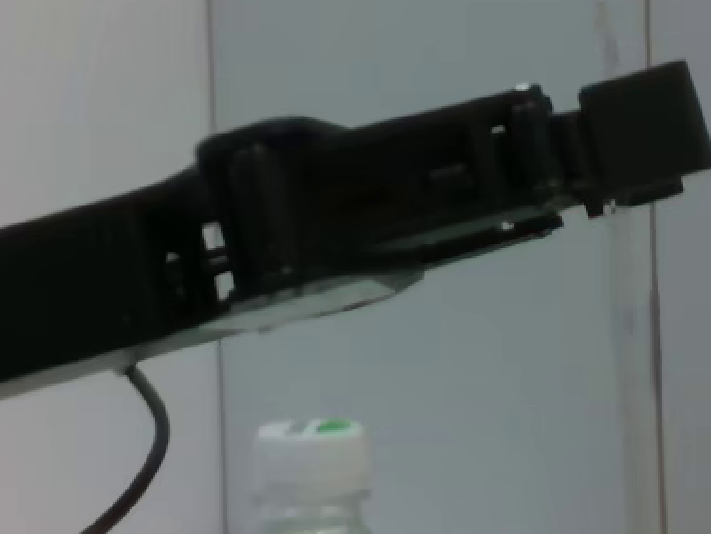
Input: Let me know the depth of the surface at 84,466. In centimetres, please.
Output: The depth is 81.2 centimetres.
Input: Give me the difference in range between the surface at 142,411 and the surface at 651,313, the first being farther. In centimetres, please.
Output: Looks like 27.9 centimetres.
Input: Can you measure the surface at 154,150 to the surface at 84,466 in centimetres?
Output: Roughly 22.7 centimetres in a straight line.
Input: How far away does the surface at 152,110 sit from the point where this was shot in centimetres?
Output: It's roughly 82.9 centimetres from the lens.
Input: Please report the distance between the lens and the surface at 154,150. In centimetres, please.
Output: Roughly 83.1 centimetres.
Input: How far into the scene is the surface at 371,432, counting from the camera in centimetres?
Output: Maybe 73.3 centimetres.
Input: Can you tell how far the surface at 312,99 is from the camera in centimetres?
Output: The surface at 312,99 sits about 76.2 centimetres away.
